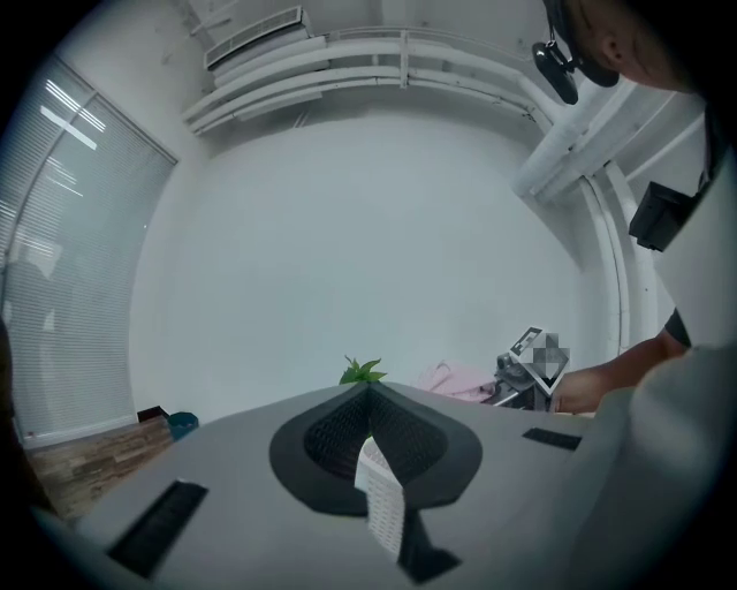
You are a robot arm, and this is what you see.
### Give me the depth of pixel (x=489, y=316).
Around 73.0 centimeters

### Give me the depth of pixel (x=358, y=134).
Around 97.1 centimeters

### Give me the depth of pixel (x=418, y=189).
Around 85.6 centimeters

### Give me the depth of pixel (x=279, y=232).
Around 90.5 centimeters

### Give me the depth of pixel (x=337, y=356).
Around 77.8 centimeters

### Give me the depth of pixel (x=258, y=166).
Around 102.7 centimeters

